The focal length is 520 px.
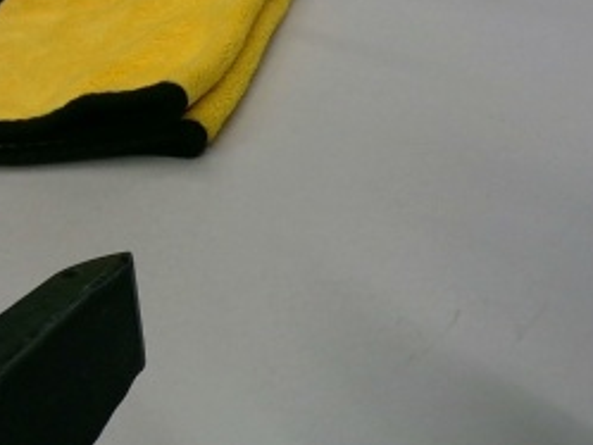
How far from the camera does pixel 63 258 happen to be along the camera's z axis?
0.213m

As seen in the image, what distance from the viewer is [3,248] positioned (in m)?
0.228

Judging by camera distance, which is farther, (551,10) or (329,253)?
(551,10)

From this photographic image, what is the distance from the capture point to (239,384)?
0.157 metres

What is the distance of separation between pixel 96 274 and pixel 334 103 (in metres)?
0.168

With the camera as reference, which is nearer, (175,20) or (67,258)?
(67,258)

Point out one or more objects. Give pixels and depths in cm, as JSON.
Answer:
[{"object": "cloth", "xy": [101, 48], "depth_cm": 29.0}]

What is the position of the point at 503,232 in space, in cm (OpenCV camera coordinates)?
(6.8, 0.3, 16.5)

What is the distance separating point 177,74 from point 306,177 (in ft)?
0.258

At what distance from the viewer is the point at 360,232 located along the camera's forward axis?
181 millimetres

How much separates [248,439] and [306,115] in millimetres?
141

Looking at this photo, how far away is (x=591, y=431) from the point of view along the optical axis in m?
0.121

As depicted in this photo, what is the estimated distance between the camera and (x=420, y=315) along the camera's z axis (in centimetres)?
15.4

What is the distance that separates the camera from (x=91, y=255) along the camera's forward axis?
0.210 meters

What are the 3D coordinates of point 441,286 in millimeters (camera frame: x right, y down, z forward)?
(46, 20, 159)

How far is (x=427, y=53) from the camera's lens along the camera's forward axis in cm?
24.0

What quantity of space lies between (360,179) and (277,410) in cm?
9.2

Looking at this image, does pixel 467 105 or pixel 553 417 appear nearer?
pixel 553 417
